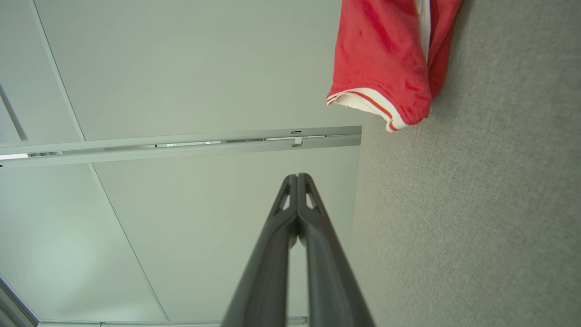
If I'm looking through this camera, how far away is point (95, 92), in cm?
52.4
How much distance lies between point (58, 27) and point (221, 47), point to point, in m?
0.372
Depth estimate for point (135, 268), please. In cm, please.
75.0
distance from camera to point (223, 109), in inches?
22.1
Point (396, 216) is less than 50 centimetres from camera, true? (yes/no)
Yes
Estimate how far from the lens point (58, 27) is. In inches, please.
18.7
